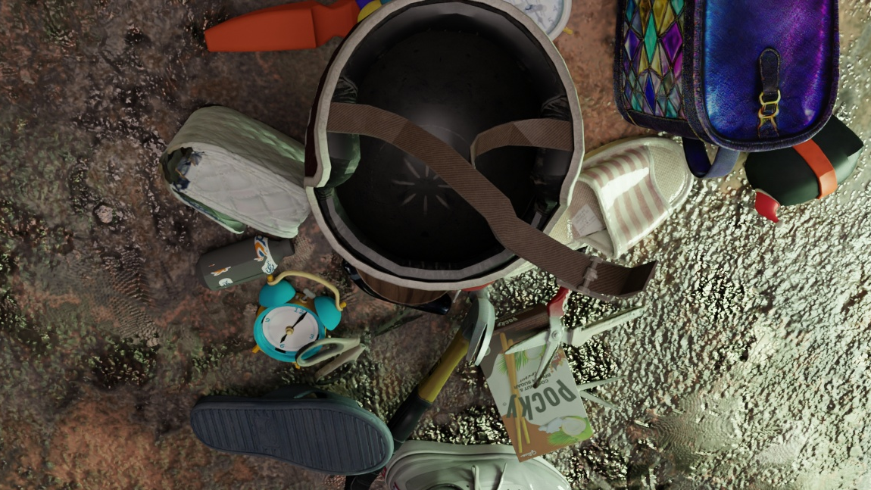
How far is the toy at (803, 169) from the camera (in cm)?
75.3
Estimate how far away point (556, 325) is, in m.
0.83
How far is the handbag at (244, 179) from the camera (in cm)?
67.0
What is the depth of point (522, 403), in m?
0.86
